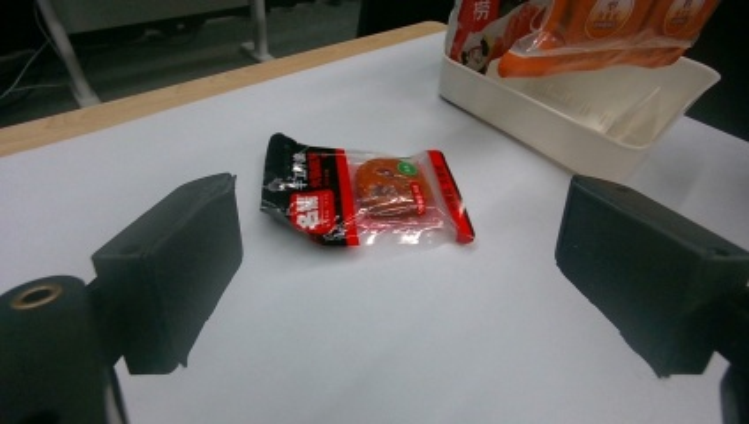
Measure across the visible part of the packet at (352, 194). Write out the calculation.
True span: about 15.3 cm
Edges: (264, 185), (462, 206)
Span in pixels = sqrt((462 - 264)^2 + (206 - 185)^2) = 199 px
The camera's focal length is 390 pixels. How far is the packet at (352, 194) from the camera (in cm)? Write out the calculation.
Depth = focal length * true span / span in pixels = 390 * 15.3 / 199 = 30.0 cm
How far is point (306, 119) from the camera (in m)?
0.384
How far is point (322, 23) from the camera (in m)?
2.157
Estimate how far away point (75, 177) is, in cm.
29.0
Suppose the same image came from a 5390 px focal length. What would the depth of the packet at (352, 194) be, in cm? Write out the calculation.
Depth = focal length * true span / span in pixels = 5390 * 15.3 / 199 = 414.4 cm
